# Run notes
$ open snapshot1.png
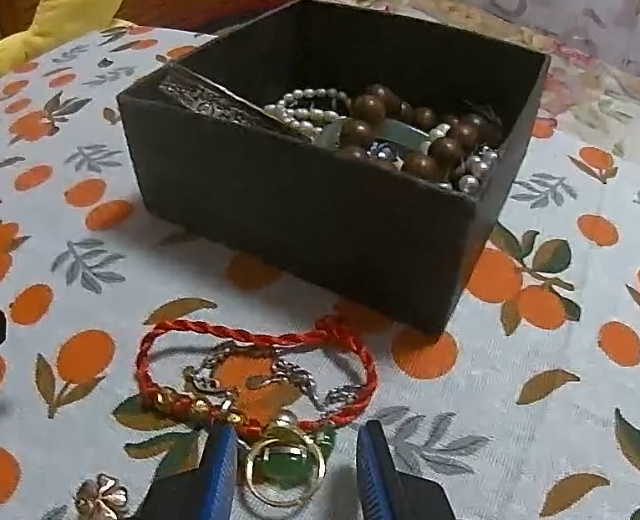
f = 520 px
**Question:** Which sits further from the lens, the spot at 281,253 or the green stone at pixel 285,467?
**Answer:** the spot at 281,253

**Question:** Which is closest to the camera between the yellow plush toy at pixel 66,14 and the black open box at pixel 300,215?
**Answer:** the black open box

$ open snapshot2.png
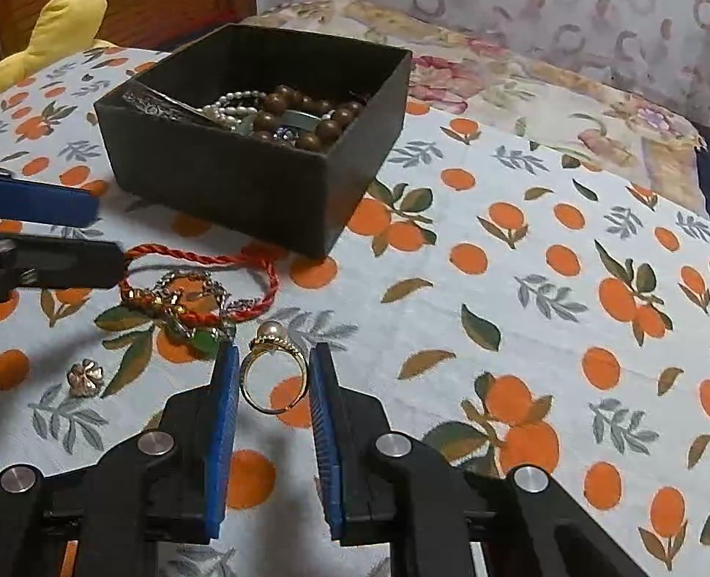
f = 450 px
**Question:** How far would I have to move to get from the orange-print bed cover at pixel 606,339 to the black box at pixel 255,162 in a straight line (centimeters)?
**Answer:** around 17.3 cm

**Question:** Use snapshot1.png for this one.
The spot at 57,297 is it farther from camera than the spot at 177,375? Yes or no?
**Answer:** yes

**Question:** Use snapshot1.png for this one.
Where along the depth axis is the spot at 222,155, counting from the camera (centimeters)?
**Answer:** around 15.6 cm

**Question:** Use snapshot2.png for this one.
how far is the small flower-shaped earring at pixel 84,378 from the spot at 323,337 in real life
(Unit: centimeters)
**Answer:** around 9.5 cm

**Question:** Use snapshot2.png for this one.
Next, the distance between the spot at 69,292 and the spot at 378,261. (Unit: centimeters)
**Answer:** around 14.3 cm

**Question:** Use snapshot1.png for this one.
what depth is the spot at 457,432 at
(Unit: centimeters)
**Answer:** around 13.8 cm

